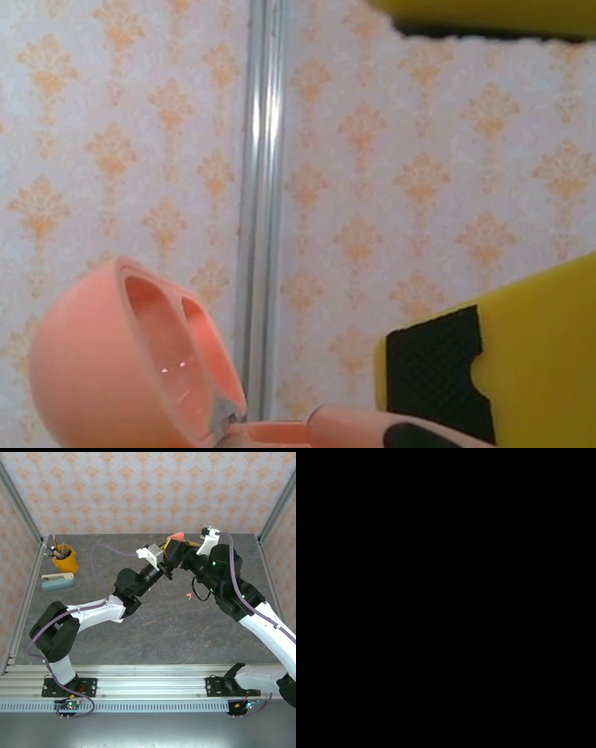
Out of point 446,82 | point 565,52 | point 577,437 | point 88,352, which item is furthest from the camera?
point 446,82

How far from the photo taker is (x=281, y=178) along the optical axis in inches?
29.84

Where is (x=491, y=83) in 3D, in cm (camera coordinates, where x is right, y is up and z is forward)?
(18.7, 13.5, 62.8)

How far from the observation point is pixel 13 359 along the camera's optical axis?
519 mm

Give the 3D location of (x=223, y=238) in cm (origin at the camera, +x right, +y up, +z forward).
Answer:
(-8.6, -1.8, 72.6)

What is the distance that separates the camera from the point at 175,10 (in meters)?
0.672

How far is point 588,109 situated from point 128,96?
0.424 m

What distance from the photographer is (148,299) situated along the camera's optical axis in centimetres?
7.4

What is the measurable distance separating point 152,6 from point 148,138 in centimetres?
13.3

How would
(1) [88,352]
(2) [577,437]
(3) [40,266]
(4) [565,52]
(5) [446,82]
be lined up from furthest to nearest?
(5) [446,82]
(4) [565,52]
(3) [40,266]
(2) [577,437]
(1) [88,352]

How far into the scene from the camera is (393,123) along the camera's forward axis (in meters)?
0.684

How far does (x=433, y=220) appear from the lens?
0.649 meters

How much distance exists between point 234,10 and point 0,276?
0.406m

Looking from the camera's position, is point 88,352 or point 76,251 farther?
point 76,251

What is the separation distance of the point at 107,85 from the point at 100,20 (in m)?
0.059

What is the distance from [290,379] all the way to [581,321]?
0.648 metres

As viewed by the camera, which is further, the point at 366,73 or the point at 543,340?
the point at 366,73

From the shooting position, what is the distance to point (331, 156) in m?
0.726

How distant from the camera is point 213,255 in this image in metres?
0.714

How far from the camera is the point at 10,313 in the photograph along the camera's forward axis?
518mm

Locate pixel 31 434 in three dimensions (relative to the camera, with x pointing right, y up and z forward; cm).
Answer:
(-23.0, -18.0, 53.1)

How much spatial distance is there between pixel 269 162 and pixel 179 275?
176 millimetres

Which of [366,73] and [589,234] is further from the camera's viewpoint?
[366,73]
